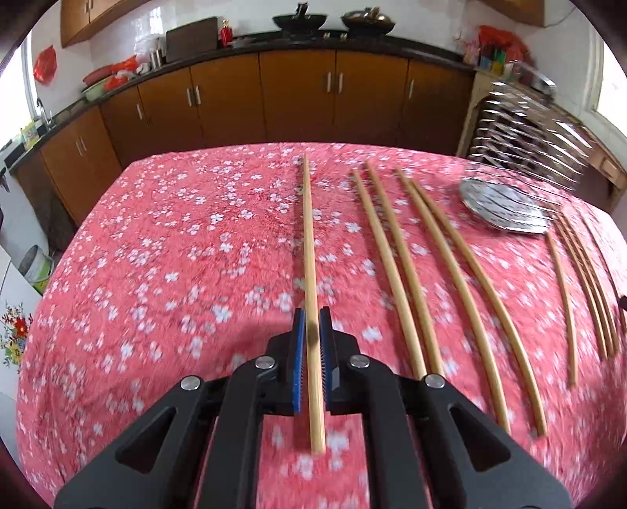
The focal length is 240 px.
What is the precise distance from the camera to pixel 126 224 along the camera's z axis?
0.18m

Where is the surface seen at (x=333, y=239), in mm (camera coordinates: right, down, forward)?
(15, -11, 173)

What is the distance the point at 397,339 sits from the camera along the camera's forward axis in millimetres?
125

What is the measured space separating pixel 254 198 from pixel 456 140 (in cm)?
145.2

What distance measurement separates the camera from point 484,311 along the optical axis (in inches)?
5.21

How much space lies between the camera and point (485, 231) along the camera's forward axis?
0.18 meters

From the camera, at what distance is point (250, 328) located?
0.424 feet

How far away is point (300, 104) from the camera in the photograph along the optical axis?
1045 millimetres

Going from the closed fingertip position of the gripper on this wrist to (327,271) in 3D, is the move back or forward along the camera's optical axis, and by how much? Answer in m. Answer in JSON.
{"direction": "forward", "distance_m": 0.025}

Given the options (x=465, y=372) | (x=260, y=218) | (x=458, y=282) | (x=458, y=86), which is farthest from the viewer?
(x=458, y=86)

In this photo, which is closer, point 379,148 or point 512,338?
point 512,338

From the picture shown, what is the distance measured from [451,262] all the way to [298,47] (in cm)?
116.9

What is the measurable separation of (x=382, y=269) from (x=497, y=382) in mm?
109

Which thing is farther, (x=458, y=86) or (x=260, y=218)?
(x=458, y=86)

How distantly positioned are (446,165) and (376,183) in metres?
0.12

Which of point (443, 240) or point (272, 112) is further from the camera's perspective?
point (272, 112)

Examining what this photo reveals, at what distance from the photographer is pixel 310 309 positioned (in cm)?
13.3

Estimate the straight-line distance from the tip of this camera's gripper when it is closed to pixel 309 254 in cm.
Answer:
4.4

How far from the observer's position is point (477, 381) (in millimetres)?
103

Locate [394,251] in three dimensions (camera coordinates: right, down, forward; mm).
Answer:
(58, -2, 166)

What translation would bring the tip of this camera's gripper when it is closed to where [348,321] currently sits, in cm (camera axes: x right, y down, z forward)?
(2.1, 0.3, 0.2)

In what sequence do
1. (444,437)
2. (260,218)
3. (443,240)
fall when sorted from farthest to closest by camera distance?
1. (260,218)
2. (443,240)
3. (444,437)

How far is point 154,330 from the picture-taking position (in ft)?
0.41

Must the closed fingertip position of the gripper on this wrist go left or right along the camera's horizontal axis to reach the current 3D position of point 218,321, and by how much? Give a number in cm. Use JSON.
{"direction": "left", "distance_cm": 5.6}

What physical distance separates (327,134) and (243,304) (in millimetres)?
1249

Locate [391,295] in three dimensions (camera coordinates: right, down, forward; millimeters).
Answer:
(49, 26, 143)

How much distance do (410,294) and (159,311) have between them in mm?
163
